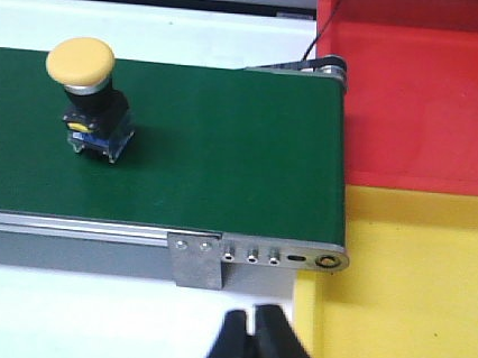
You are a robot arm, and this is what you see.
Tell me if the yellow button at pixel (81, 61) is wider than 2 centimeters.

yes

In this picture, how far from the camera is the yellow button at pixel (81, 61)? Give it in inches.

approximately 12.2 inches

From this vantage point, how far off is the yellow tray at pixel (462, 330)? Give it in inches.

approximately 14.9 inches

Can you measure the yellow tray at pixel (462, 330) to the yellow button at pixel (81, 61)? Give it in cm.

approximately 30.0 centimeters

